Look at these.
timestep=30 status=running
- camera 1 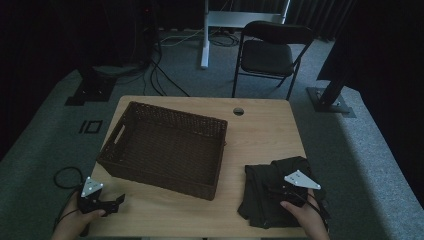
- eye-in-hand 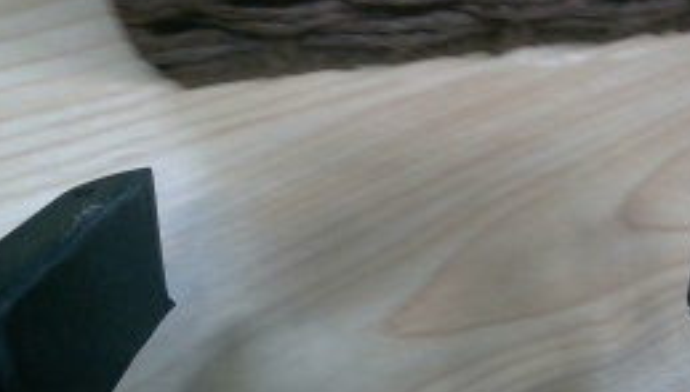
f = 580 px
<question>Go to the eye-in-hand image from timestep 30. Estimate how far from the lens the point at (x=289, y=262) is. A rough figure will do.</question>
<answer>12 centimeters</answer>
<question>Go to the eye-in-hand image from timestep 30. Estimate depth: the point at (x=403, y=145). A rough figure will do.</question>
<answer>13 centimeters</answer>
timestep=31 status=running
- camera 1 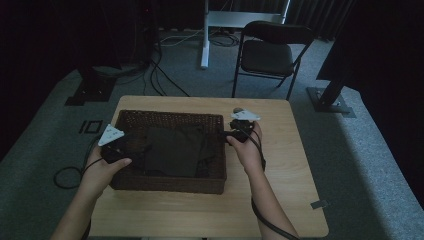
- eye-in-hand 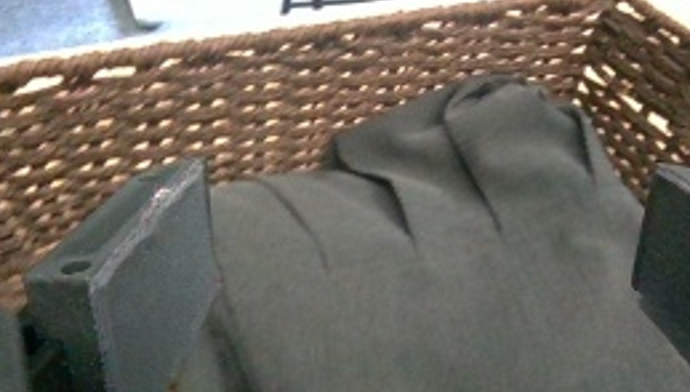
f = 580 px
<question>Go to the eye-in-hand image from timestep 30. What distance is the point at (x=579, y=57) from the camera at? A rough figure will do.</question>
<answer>14 centimeters</answer>
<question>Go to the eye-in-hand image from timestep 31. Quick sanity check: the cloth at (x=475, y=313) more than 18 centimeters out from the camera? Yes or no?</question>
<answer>yes</answer>
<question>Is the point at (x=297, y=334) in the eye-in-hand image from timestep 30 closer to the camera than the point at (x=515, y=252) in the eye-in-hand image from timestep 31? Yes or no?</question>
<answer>yes</answer>
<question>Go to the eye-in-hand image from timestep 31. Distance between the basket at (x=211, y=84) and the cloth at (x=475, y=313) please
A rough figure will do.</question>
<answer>16 centimeters</answer>
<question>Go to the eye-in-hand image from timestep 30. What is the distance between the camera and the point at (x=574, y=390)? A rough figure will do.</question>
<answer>11 centimeters</answer>
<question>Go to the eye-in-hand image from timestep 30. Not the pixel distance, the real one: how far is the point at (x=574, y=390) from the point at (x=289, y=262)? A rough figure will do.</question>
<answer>6 centimeters</answer>
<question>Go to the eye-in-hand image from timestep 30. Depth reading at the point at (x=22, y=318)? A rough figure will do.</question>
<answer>6 centimeters</answer>
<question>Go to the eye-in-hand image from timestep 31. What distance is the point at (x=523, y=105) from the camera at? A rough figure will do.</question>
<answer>29 centimeters</answer>
